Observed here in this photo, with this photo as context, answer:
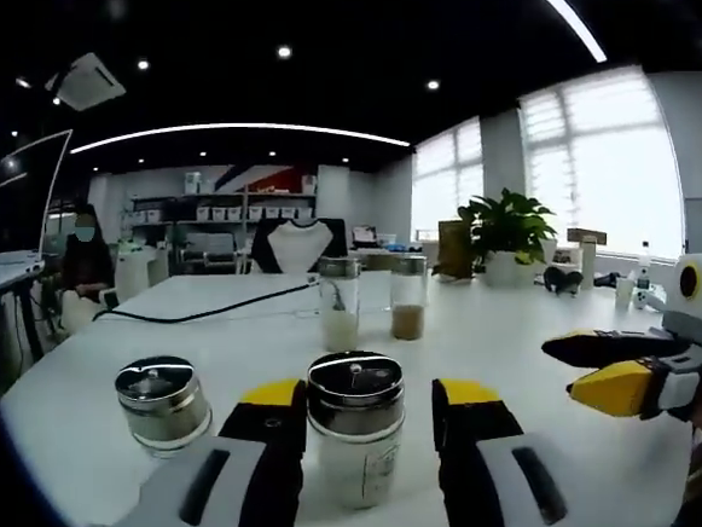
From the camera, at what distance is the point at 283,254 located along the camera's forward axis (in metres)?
1.173

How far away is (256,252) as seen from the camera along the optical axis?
3.832 feet

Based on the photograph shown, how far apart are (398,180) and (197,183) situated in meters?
4.007

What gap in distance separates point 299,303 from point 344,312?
279 mm

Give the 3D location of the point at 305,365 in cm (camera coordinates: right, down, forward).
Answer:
(-5.6, 11.9, 27.9)

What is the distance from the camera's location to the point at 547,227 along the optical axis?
685mm

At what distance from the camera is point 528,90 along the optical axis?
5.826ft

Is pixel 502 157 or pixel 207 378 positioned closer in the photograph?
pixel 207 378

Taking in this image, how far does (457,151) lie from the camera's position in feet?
10.244

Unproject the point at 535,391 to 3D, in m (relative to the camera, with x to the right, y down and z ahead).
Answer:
(0.189, 0.133, 0.187)

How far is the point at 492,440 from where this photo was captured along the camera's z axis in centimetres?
4.8

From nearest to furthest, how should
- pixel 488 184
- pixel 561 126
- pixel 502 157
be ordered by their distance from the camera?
1. pixel 561 126
2. pixel 502 157
3. pixel 488 184

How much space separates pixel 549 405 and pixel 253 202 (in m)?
5.229

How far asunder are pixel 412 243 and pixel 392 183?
1455 mm

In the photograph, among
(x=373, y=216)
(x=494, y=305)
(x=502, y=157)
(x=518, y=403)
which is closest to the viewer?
(x=518, y=403)

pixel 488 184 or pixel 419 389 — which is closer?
pixel 419 389

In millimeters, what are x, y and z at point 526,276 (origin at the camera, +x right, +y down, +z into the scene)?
(608, 41, 734)

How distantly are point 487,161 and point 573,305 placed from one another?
2.686m

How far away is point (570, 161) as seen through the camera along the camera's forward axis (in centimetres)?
156.2

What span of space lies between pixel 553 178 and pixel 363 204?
13.151 feet

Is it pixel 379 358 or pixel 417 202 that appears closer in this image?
pixel 379 358

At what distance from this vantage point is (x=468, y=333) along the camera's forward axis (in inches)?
15.03

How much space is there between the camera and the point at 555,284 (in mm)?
656
